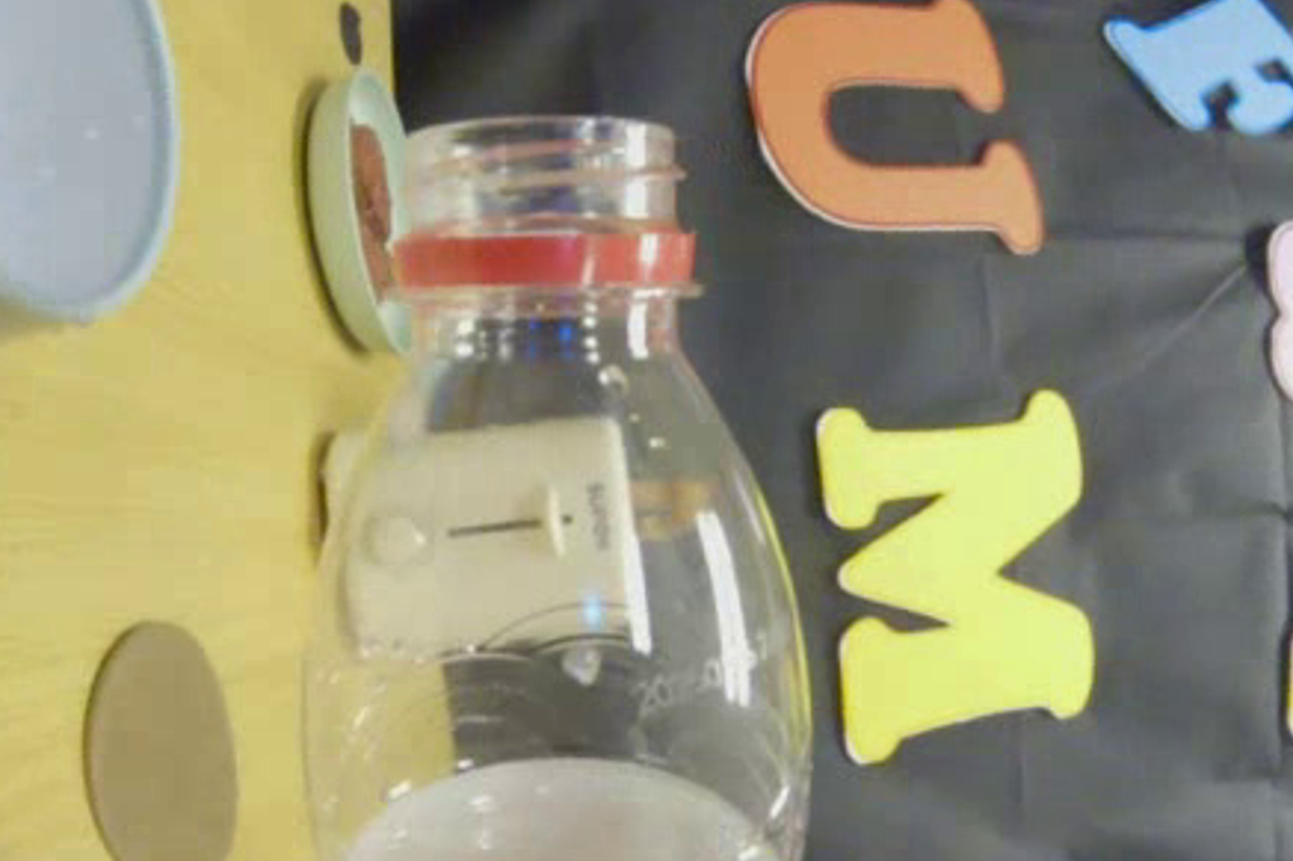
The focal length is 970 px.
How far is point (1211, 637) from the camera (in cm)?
85.1
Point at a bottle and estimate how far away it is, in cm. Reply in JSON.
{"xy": [548, 652], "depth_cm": 9.1}
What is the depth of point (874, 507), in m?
0.83
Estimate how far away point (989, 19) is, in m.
0.86
